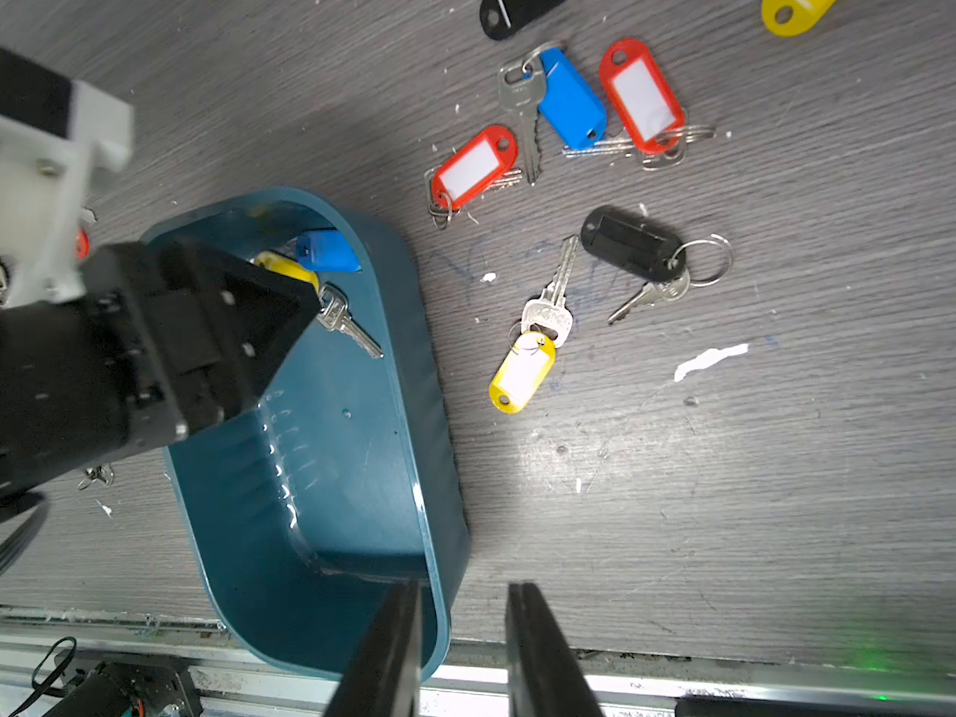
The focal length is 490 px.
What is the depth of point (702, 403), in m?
0.233
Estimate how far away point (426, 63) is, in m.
0.248
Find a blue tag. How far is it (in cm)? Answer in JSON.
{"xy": [571, 107], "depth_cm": 22.0}
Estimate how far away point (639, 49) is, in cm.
20.8
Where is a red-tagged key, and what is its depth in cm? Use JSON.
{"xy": [634, 83], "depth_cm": 21.1}
